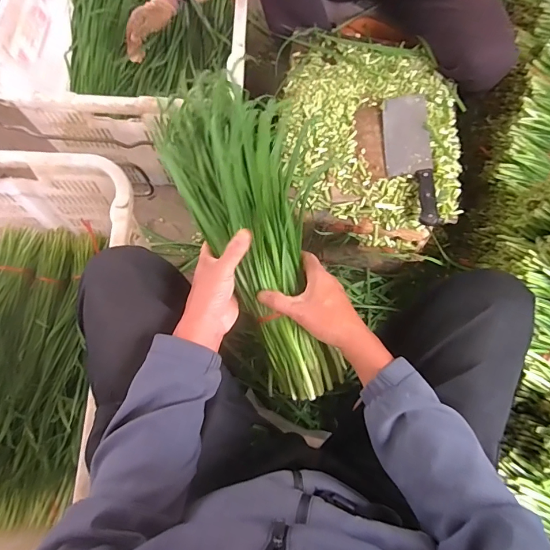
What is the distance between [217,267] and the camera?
1.640 ft

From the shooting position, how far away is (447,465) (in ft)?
1.306

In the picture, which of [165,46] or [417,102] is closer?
[417,102]

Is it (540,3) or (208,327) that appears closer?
(208,327)

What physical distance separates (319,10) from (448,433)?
1.024m

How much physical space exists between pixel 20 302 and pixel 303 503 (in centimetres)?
73.2

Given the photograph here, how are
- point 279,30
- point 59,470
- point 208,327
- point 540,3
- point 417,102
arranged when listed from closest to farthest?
point 208,327 < point 59,470 < point 417,102 < point 279,30 < point 540,3

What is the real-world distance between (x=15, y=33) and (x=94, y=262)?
0.620 metres

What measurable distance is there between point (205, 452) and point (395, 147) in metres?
0.645

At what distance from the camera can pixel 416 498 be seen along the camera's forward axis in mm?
414

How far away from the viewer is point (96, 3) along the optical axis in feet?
3.299

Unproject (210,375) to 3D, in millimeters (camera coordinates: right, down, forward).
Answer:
(-78, 120, 474)

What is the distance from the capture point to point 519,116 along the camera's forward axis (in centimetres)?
89.2

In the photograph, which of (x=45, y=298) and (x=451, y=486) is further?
(x=45, y=298)

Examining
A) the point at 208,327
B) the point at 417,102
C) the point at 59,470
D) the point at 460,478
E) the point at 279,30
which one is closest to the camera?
the point at 460,478

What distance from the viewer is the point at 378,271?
97.4 cm

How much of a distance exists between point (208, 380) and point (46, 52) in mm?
890

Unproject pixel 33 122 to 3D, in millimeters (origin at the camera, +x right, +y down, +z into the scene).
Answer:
(-484, -306, 788)

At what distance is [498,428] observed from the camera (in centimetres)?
50.0

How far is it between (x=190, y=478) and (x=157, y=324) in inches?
7.31

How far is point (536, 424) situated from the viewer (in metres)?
0.609

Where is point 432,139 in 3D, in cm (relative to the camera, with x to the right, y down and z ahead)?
(30.6, -26.3, 77.0)

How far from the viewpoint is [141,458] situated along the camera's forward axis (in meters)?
0.425
